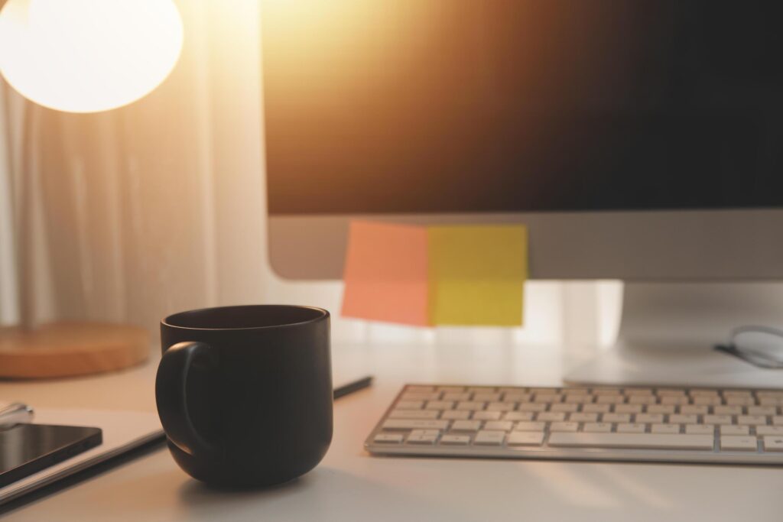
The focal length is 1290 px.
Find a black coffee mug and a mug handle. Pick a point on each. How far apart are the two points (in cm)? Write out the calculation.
Black coffee mug: pixel (246, 393), depth: about 66.7 cm
Mug handle: pixel (178, 395), depth: about 64.8 cm
Gap in the image plane: about 3.2 cm
Depth gap = 66.7 - 64.8 = 1.9 cm
Distance = sqrt(gap in the image plane^2 + depth gap^2) = sqrt(3.2^2 + 1.9^2) = 3.7 cm
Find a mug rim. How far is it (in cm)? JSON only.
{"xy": [287, 325], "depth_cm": 67.2}
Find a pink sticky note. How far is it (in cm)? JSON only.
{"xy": [386, 273], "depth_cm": 95.2}
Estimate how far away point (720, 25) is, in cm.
88.6
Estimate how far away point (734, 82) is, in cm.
89.0
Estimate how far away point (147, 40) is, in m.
0.949
